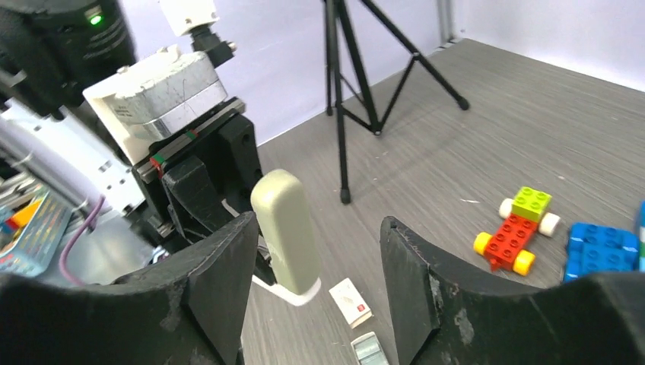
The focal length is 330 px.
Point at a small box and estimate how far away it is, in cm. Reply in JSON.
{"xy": [350, 302], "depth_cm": 41.0}
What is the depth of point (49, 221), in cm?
77.6
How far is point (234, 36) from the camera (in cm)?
69.6
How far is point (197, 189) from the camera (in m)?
0.190
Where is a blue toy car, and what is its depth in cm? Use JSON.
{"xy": [603, 247], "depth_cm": 33.6}
